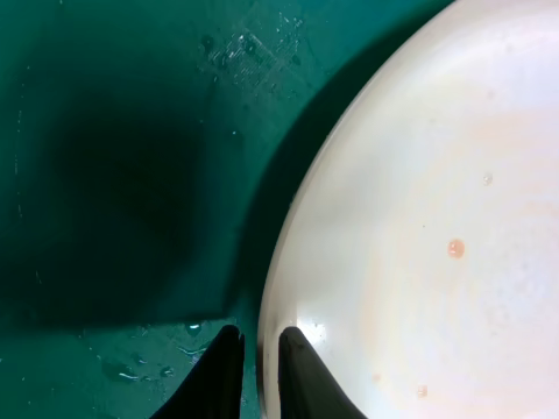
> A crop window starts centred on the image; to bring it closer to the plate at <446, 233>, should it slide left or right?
Right
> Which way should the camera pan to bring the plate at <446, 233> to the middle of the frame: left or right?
Right
